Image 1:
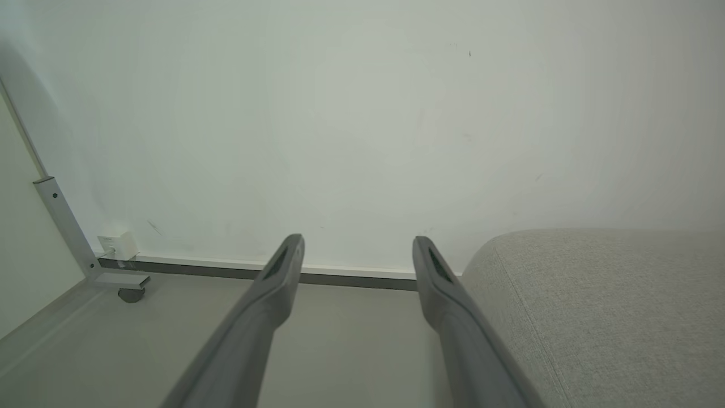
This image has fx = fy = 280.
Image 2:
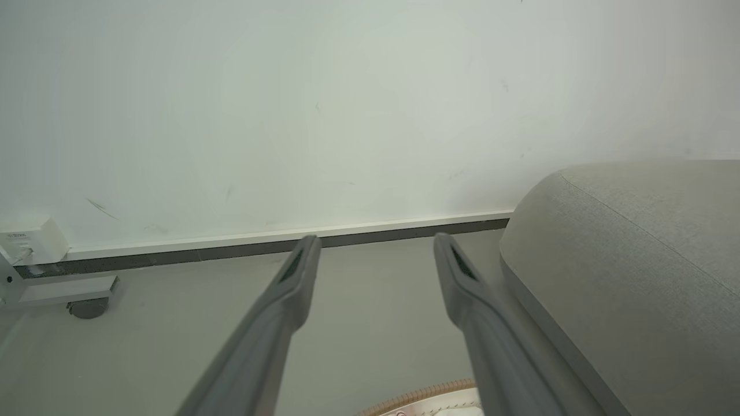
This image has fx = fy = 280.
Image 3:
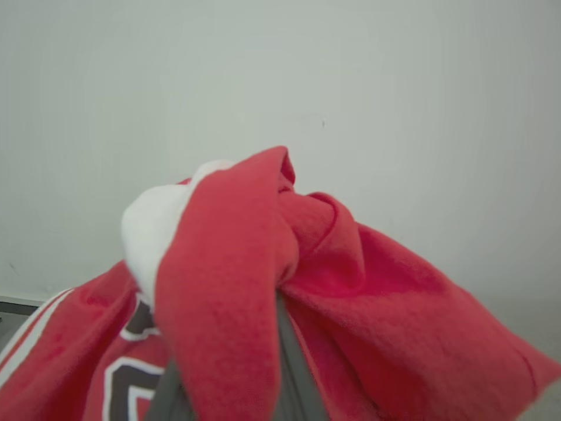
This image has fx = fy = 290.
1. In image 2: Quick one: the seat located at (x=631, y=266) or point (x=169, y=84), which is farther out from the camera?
point (x=169, y=84)
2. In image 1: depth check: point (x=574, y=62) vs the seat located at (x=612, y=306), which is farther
point (x=574, y=62)
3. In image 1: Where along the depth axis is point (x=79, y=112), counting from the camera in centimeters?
69.1 centimetres
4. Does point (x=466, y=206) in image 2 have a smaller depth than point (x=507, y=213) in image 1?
nope
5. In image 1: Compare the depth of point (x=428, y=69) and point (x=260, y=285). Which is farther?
point (x=428, y=69)
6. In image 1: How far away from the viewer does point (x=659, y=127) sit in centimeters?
51.4 centimetres
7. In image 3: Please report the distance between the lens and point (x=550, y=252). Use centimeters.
67.8 centimetres
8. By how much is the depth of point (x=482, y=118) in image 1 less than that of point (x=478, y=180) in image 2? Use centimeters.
22.3 centimetres
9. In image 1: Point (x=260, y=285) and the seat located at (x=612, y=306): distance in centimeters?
34.3 centimetres
